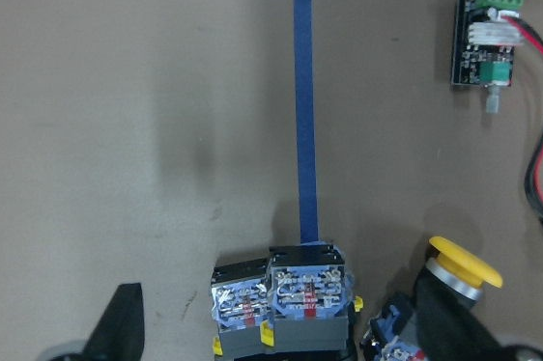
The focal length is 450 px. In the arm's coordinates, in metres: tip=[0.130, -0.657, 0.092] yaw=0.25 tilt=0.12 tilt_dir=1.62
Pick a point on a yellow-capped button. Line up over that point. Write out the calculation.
Yellow-capped button: pixel (471, 269)
Going straight down, the gripper lands at: (266, 253)
Gap right in the picture ~ 0.102 m
Gap up in the picture ~ -0.013 m
Picture right, in the arm's axes = (cos(yaw), sin(yaw)) = (cos(0.25), sin(0.25)) = (0.969, 0.247)
Picture up, in the arm's axes = (-sin(yaw), cos(yaw)) = (-0.247, 0.969)
Move = gap right * picture right + gap up * picture up = 0.102 * (0.969, 0.247) + (-0.013) * (-0.247, 0.969) = (0.102, 0.013) m
Target = tip + move = (0.130, -0.657) + (0.102, 0.013) = (0.232, -0.644) m
Distance to move = sqrt(0.102**2 + 0.013**2) = 0.103 m
Lined up before the move (within 0.02 m)? 0.103 >= 0.02, so no
